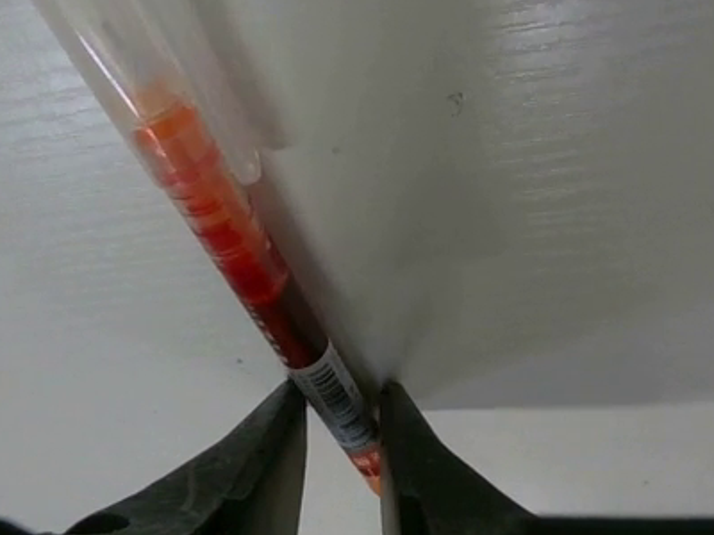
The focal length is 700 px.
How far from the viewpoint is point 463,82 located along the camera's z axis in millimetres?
91

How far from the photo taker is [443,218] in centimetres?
10.9

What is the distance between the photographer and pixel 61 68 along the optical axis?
9.2 cm

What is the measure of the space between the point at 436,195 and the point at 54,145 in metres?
0.056

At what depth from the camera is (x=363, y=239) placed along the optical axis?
0.112 metres

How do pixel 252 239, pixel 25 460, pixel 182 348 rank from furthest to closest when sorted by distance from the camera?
pixel 25 460 → pixel 182 348 → pixel 252 239

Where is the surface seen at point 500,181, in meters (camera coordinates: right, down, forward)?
(0.021, -0.013, 0.103)

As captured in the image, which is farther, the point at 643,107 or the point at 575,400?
the point at 575,400

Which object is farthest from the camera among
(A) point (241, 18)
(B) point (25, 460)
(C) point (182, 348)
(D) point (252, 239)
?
(B) point (25, 460)

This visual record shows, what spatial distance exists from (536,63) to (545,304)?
0.047 meters

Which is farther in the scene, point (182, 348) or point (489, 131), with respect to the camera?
point (182, 348)

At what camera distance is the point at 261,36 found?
88mm

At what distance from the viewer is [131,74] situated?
0.089 m

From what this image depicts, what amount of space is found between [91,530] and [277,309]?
0.173 ft

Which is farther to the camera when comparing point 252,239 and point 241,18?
point 252,239

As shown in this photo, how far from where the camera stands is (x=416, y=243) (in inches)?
4.44

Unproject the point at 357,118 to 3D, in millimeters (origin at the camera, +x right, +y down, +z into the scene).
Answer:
(0, -20, 96)

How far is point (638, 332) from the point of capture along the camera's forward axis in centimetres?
12.7

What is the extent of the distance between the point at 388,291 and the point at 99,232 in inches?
1.91

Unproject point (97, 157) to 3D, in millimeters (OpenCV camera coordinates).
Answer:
(-38, -16, 103)

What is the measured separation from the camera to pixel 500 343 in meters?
0.131

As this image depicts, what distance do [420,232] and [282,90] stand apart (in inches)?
1.26

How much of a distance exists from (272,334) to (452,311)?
0.032 meters
